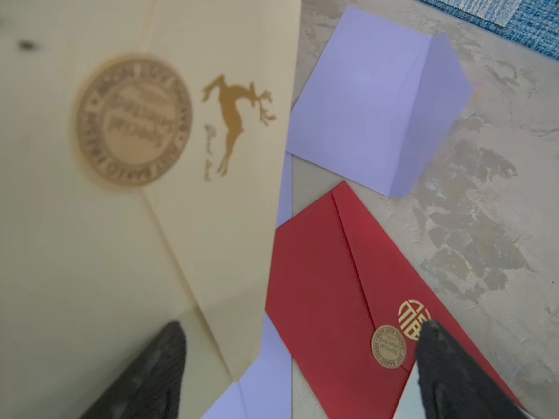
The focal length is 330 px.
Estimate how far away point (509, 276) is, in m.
0.269
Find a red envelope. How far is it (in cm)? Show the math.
Position in the image: (346, 286)
Edge pixels: (307, 381), (432, 292)
Size in the image = √((432 - 307)² + (381 - 292)²) = 153 px
Actual size ≈ 11.1 cm
Distance = focal length · actual size / size in the image = 330 · 11.1 / 153 = 23.9 cm
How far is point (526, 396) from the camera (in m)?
0.228
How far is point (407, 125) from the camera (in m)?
0.332
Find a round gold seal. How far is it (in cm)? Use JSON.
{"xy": [388, 345], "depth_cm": 23.3}
